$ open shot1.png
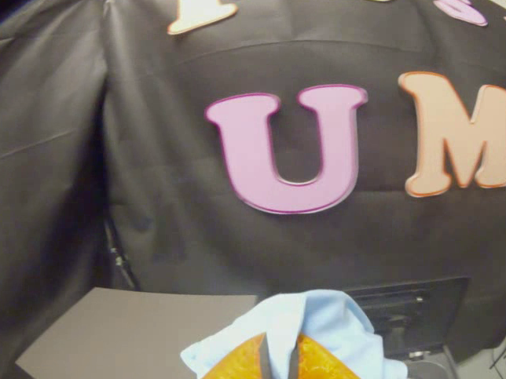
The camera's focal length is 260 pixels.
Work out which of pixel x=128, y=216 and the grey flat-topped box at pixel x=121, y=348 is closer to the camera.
It looks like the grey flat-topped box at pixel x=121, y=348 is nearer.

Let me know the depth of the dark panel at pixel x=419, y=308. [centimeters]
Depth: 30.2 cm.

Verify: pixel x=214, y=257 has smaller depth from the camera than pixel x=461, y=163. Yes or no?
No

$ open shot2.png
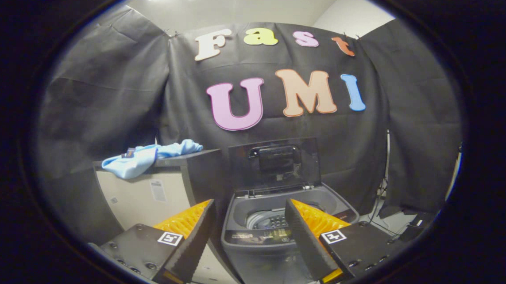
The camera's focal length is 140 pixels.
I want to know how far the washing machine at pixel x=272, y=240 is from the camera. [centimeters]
The camera is 27.0 cm from the washing machine at pixel x=272, y=240.

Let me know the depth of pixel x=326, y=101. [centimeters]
Maybe 70.4 cm.

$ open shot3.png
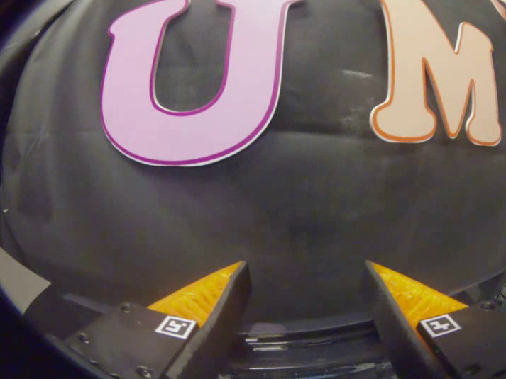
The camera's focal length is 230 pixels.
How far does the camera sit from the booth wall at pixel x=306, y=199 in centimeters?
Close to 27.4 cm.

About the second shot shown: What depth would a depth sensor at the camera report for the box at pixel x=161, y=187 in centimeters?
The box at pixel x=161, y=187 sits about 23.8 cm away.

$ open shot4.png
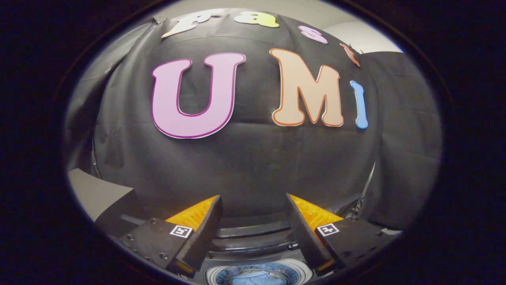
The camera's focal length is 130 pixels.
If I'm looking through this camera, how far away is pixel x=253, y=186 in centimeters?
Approximately 37.5 cm.

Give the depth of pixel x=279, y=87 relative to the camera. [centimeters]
34.6 cm or so.

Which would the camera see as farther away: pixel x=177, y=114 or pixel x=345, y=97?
That would be pixel x=345, y=97.

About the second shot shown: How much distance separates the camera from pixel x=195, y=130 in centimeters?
I'd say 72.5 cm.

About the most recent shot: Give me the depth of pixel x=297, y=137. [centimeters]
Roughly 38.2 cm.

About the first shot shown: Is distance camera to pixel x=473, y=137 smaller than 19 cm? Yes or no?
No

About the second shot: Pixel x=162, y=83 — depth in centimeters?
I'd estimate 69.2 cm.

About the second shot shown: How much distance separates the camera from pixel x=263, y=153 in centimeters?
Pixel x=263, y=153 sits about 52.7 cm away.

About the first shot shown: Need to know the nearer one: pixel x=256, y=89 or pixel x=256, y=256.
Pixel x=256, y=89 is in front.

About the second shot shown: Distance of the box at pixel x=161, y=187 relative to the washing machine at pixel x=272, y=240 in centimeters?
About 28.8 cm.

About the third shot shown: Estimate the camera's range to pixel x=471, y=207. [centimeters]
26.5 cm.

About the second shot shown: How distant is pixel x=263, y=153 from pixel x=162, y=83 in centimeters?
Around 76.5 cm.

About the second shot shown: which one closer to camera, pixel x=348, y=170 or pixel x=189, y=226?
Closer: pixel x=189, y=226

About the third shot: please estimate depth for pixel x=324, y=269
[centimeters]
I'd say 29.5 cm.

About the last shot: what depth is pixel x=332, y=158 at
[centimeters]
Roughly 42.7 cm from the viewpoint.

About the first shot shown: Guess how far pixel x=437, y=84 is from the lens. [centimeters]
It's about 37.7 cm away.

